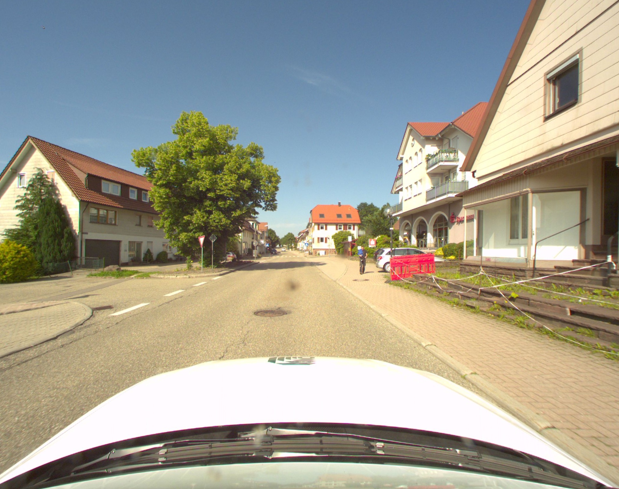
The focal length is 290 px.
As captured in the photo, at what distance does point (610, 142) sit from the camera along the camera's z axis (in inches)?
236

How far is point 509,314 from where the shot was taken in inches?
236

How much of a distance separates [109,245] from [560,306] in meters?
30.3

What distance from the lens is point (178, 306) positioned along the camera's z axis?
8006 millimetres

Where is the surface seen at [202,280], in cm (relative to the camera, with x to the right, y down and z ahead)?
(-603, 199, 1547)

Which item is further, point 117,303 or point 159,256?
point 159,256

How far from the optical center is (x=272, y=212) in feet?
75.8

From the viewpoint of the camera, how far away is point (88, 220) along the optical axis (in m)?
22.7

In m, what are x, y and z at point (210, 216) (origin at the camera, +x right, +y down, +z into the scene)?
(-7.02, -1.94, 19.59)

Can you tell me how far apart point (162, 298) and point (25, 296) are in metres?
7.17

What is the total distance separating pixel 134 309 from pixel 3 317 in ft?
9.09

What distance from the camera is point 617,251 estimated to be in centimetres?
605

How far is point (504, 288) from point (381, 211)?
111ft

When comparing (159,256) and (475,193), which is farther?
(159,256)

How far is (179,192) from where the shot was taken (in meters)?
19.8

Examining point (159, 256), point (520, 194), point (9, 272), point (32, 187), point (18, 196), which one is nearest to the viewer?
point (520, 194)

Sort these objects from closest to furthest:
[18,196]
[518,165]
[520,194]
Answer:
[520,194] → [518,165] → [18,196]

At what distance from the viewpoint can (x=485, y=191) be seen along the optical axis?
9979 mm

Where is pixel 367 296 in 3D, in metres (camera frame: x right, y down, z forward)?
(1.85, 1.67, 9.46)

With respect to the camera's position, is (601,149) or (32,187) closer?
(601,149)

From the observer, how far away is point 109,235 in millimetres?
24837

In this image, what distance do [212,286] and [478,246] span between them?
11.1m

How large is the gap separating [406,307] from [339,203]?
63.0 meters
